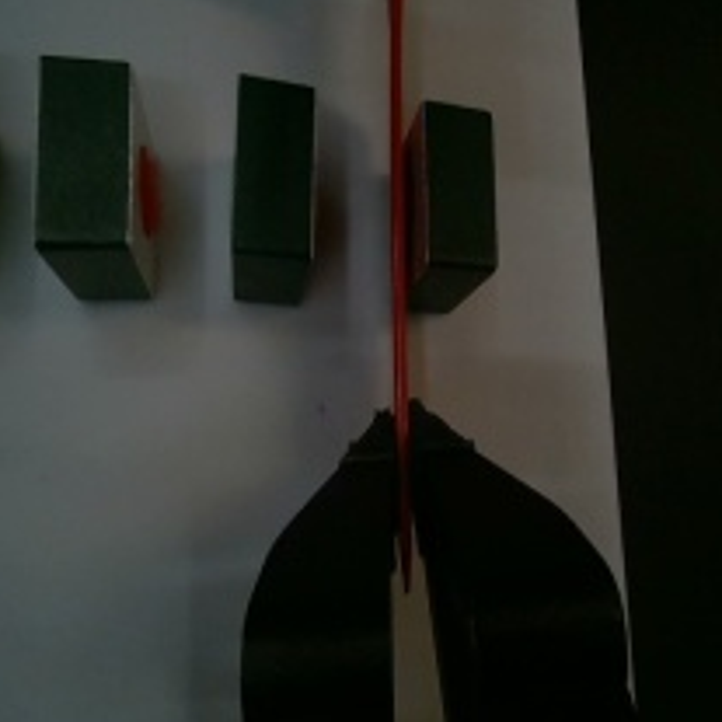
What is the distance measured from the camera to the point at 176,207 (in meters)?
0.146

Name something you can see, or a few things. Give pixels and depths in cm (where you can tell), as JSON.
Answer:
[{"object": "board", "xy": [151, 486], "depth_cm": 13.5}, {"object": "knife", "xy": [395, 137]}]

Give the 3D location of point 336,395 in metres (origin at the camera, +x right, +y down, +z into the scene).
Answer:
(-0.006, 0.007, 0.144)

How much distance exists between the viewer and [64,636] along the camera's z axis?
12.7 cm

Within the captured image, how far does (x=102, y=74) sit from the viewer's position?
0.113m

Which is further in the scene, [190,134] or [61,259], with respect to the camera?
[190,134]

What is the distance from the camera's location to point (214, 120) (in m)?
0.151

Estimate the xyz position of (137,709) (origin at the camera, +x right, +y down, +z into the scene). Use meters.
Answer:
(-0.052, 0.061, 0.127)

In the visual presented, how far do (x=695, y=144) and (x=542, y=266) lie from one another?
0.072 meters

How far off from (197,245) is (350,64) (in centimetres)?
6.0

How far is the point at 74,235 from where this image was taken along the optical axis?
0.354 ft

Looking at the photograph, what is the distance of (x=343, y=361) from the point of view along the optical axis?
146 mm

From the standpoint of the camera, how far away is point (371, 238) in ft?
0.501

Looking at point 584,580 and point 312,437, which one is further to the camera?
point 312,437

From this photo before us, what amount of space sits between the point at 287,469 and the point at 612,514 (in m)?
0.092

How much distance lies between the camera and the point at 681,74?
0.592 ft

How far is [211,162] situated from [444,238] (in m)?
0.068
